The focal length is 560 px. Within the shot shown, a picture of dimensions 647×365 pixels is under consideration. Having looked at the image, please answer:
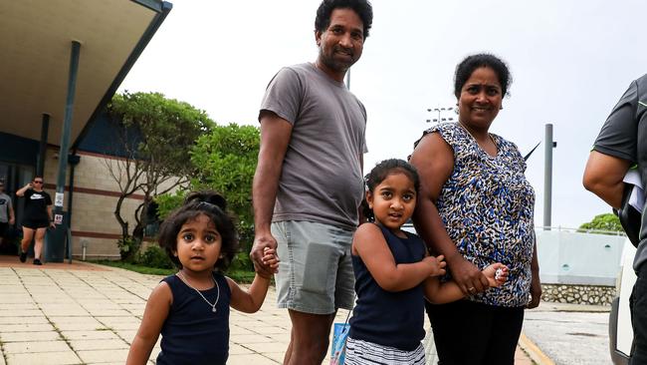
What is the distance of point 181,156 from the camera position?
15805 millimetres

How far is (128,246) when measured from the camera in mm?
15500

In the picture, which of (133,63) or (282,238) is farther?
(133,63)

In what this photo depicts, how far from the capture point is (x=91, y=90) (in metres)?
12.6

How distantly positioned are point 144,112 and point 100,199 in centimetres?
361

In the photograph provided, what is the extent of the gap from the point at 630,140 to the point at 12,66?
12536mm

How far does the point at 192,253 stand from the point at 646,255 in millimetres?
1578

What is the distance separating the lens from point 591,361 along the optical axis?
5.13 m

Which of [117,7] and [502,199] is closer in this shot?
[502,199]

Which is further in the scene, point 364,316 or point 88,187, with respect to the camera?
point 88,187

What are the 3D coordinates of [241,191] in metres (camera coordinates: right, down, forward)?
(-1.58, 0.18, 10.77)

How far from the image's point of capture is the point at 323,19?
2.52m

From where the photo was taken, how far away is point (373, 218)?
2.43 meters

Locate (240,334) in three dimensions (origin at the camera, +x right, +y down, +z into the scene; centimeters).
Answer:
(-76, 139, 512)

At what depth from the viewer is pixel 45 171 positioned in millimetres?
16234

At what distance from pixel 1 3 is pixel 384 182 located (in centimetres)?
929

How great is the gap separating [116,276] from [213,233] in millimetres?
8338

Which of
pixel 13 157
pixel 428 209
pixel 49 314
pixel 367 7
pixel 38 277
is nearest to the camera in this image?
pixel 428 209

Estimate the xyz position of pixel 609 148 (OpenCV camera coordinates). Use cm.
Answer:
(85, -10, 166)

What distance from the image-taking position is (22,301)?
19.2 ft

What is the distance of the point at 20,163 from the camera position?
51.4ft

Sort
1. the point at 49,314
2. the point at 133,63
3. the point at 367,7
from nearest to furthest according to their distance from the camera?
the point at 367,7, the point at 49,314, the point at 133,63

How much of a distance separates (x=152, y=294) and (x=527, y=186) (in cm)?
150
